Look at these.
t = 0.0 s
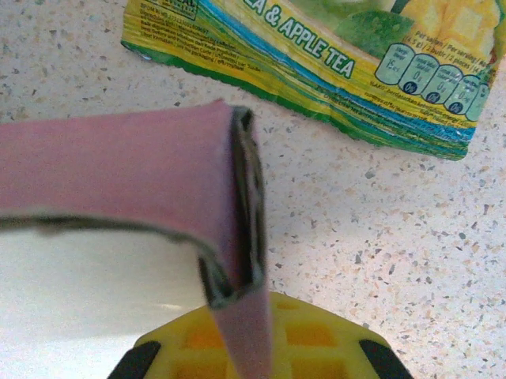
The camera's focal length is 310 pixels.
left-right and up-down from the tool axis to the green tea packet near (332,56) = right: 2 cm / up: 7 cm
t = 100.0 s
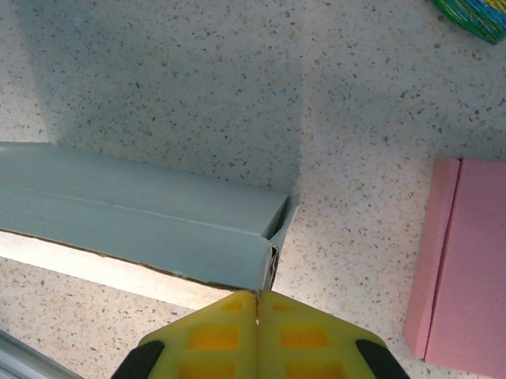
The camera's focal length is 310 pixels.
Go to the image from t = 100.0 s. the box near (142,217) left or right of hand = left
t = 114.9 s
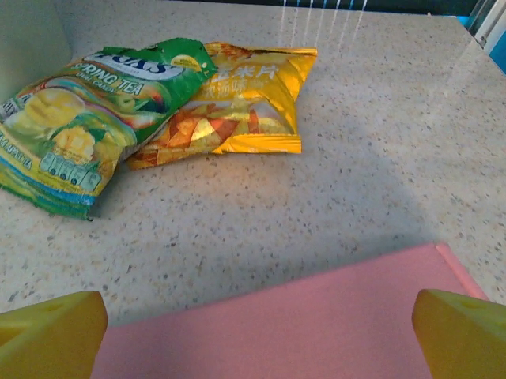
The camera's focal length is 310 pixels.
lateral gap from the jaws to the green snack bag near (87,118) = left: 11 cm
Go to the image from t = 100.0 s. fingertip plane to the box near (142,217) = 6 cm
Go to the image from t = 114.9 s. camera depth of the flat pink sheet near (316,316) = 14 cm
